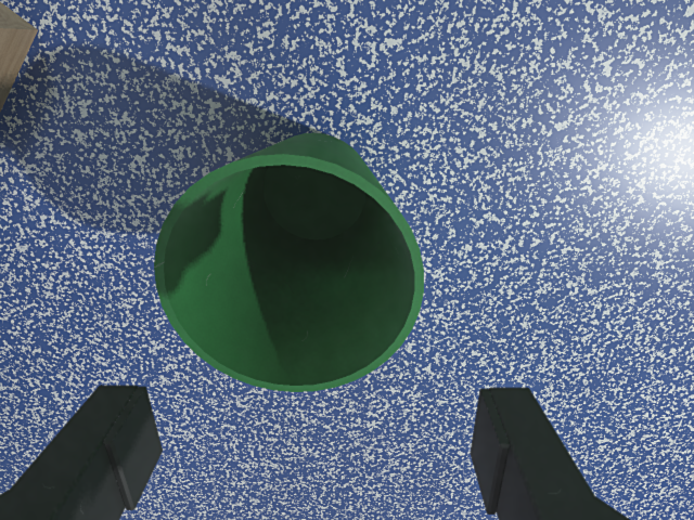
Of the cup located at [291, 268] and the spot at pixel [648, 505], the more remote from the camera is the spot at pixel [648, 505].
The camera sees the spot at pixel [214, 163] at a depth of 235 mm.
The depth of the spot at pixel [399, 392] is 300 mm.
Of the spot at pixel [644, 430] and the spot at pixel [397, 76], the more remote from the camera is the spot at pixel [644, 430].
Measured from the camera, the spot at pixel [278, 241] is 234 mm away.
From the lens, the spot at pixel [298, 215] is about 242 mm away.
